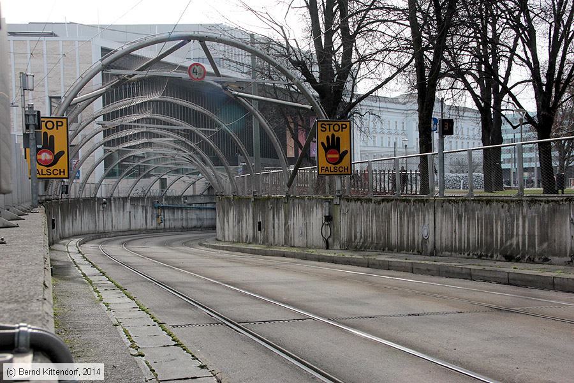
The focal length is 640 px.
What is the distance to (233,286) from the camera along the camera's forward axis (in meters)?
14.2

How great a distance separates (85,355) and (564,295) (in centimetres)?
894

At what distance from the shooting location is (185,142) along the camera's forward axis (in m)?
50.2

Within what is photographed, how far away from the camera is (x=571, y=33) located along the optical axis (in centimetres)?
2430

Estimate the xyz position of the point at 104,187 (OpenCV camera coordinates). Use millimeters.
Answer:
(-20276, -391, 71438)

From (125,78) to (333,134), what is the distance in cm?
972

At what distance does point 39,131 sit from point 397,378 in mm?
22850

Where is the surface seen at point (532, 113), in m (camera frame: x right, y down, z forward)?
(25.80, -8.20, 67.31)

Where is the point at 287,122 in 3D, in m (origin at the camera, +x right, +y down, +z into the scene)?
(0.06, -4.55, 42.19)

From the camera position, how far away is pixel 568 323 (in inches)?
353

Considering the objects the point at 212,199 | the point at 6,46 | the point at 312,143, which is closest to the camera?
the point at 6,46

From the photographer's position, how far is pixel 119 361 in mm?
6477

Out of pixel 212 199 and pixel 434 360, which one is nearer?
pixel 434 360

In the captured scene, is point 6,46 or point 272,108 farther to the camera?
point 272,108

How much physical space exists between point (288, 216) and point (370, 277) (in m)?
13.5

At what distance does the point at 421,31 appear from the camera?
21.5 meters

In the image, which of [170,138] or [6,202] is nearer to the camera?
[6,202]

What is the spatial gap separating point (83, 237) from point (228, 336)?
4592 centimetres

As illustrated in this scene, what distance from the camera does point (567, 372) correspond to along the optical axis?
21.2 feet

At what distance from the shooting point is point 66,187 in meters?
54.4

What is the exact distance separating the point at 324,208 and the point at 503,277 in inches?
444

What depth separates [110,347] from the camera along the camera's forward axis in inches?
279

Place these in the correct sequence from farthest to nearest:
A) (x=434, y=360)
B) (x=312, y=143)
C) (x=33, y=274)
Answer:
(x=312, y=143)
(x=434, y=360)
(x=33, y=274)
